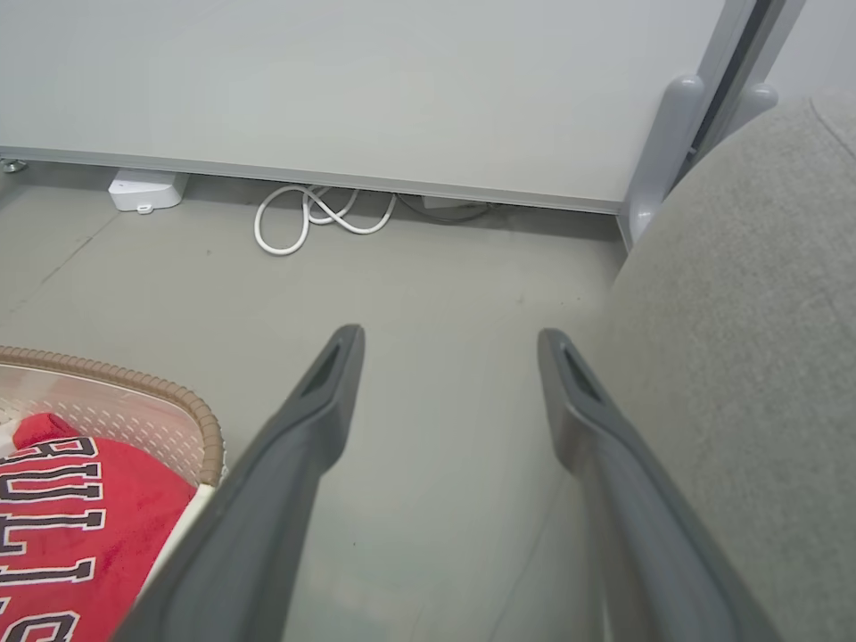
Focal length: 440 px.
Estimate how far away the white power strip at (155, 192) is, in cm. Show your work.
True size ≈ 10.3 cm
Edge pixels: (108, 190), (182, 194)
Size in pixels = sqrt((182 - 108)^2 + (194 - 190)^2) = 74 px
Distance = focal length * true size / size in pixels = 440 * 10.3 / 74 = 61.2 cm
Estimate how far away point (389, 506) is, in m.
0.391
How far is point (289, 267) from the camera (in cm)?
58.1
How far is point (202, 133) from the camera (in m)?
0.567
